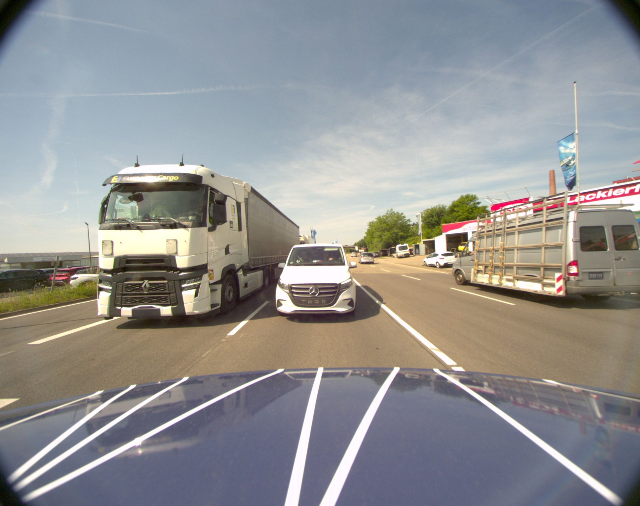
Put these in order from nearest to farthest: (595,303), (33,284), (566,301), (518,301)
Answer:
(595,303) → (566,301) → (518,301) → (33,284)

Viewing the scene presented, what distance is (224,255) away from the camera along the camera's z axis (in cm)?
579

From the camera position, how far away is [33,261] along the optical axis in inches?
1336

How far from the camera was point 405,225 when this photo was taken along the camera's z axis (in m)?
60.6

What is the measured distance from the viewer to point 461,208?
42316mm

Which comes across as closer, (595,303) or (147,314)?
(147,314)

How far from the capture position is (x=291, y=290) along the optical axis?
4.92 m

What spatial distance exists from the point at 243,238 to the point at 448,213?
4935 centimetres

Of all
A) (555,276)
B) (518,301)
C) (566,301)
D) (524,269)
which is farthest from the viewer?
(518,301)

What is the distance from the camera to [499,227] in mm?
7710

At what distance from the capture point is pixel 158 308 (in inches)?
183

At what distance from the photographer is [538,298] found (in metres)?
6.07

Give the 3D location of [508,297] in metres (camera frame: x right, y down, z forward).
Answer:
(6.65, 1.47, 7.96)

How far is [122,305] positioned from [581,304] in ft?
33.0

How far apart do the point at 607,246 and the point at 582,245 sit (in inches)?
20.6

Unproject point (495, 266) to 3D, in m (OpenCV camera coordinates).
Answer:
(5.96, 0.38, 7.68)

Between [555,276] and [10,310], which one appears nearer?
[555,276]

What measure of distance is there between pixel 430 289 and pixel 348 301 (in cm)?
640

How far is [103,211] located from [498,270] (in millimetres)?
11214

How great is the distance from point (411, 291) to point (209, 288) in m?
7.67

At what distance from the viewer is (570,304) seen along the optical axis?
211 inches

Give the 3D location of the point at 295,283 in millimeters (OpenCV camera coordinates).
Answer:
(-579, 628, 5031)

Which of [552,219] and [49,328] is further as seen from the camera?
[552,219]
